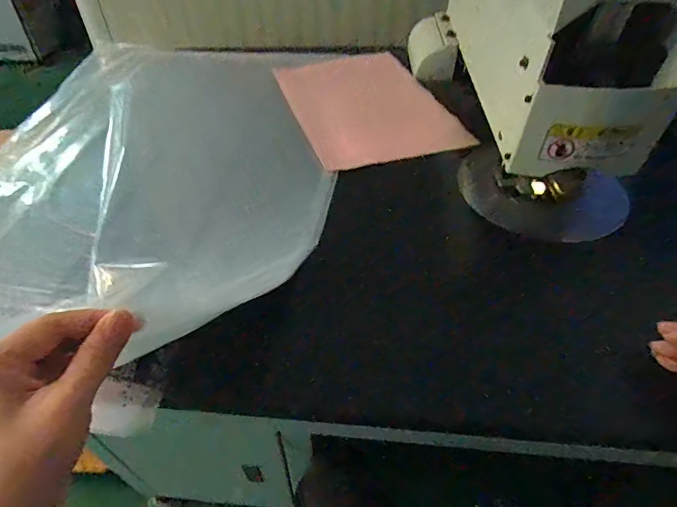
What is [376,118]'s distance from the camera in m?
0.603

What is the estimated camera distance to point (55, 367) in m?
0.211

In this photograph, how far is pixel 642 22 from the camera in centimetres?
39.0

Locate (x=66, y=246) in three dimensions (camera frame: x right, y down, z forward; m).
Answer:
(-0.295, -0.008, 0.431)

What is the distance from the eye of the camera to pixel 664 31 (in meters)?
0.386

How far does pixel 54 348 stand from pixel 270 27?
86.9 cm

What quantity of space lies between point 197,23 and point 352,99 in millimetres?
514

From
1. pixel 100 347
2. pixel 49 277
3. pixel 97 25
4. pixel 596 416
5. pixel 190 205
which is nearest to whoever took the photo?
pixel 100 347

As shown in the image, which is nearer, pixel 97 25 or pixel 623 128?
pixel 623 128

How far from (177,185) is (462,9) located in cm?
51.4

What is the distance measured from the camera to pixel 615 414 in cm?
35.6

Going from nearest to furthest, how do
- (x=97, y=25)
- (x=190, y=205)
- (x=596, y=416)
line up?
(x=596, y=416) < (x=190, y=205) < (x=97, y=25)

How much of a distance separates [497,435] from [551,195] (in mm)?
280

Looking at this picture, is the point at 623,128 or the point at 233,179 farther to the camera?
the point at 233,179

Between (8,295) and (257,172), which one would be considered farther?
(257,172)

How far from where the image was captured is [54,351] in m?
0.212

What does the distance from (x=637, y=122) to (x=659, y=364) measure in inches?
8.08

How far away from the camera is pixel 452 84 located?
694 mm

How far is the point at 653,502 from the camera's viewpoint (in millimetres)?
341

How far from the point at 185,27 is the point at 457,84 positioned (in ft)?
2.039

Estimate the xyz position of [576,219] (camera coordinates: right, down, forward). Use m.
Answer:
(0.274, -0.040, 0.524)

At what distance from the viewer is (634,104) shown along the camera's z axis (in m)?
0.387

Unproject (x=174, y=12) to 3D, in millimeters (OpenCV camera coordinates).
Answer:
(-362, -530, 897)
